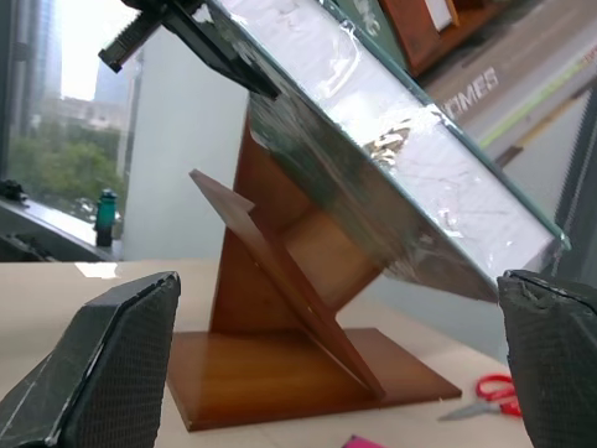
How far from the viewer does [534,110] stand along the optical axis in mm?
390

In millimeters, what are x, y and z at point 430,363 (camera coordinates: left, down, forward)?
(-149, 158, 547)

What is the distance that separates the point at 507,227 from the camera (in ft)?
0.759

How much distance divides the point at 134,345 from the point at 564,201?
2.767ft

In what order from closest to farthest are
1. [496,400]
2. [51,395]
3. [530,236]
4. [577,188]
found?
1. [51,395]
2. [530,236]
3. [496,400]
4. [577,188]

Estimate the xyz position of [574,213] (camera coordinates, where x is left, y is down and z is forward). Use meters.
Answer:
(-0.444, -0.017, 0.784)

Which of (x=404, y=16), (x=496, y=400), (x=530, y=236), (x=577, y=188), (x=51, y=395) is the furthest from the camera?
(x=577, y=188)

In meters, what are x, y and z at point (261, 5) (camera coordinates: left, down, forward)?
(0.019, -0.111, 0.250)

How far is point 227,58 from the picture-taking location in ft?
0.922

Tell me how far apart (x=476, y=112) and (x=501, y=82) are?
0.029 metres

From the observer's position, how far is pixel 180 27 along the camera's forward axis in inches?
11.11

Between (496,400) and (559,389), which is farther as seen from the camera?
(496,400)

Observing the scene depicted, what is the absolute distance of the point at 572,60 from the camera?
38.6cm

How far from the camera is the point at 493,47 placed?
354 millimetres

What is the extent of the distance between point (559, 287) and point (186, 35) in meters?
0.258

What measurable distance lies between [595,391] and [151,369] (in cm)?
6.7

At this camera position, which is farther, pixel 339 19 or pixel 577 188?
pixel 577 188

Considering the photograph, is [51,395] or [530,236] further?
[530,236]

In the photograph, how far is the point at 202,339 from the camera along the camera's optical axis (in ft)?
1.572

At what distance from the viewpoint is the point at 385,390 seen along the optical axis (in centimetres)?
44.7

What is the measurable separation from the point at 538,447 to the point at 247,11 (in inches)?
9.07

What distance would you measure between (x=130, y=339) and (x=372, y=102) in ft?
0.641

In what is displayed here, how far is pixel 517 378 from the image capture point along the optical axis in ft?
0.305
